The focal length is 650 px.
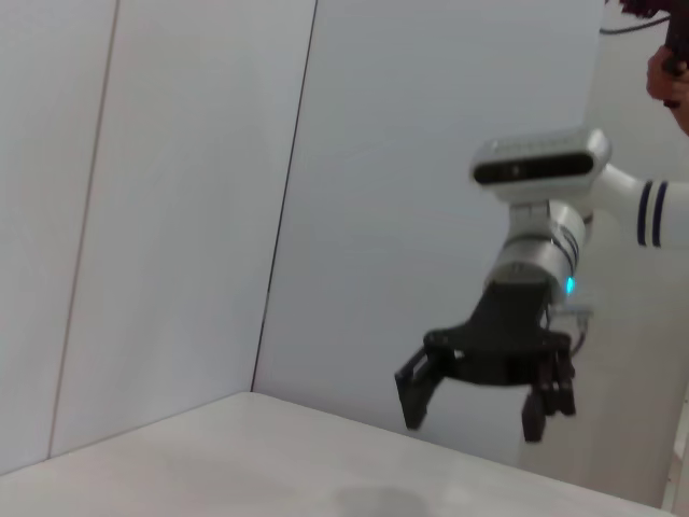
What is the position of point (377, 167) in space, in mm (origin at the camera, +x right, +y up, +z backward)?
(56, 133, -920)

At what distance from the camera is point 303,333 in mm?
948

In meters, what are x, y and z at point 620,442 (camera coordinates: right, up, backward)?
(0.716, -0.457, -1.675)

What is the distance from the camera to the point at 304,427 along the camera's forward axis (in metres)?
0.84

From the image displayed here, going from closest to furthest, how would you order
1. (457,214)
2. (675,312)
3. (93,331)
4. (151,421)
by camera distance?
(93,331) → (151,421) → (457,214) → (675,312)

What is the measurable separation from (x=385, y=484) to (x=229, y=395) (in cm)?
29.0

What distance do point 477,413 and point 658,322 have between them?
0.98m

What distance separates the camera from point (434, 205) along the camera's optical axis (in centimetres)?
90.0

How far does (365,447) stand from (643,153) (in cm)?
121.4

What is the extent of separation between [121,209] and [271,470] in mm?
305

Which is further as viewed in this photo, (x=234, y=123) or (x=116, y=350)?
(x=234, y=123)

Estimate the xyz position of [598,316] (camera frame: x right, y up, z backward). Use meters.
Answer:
(0.658, -0.137, -1.669)

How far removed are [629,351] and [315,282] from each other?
1.06 metres

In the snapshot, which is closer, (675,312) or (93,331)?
(93,331)

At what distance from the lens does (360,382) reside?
3.034 feet

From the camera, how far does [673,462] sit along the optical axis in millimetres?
1730

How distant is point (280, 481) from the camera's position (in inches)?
25.91

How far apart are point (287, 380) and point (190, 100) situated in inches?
17.06

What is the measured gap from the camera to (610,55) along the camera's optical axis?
165.5 centimetres

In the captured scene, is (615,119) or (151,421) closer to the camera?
(151,421)

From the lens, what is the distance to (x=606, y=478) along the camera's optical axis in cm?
168.2

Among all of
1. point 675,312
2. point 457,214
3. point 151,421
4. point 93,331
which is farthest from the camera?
point 675,312

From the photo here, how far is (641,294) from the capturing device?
5.418 ft
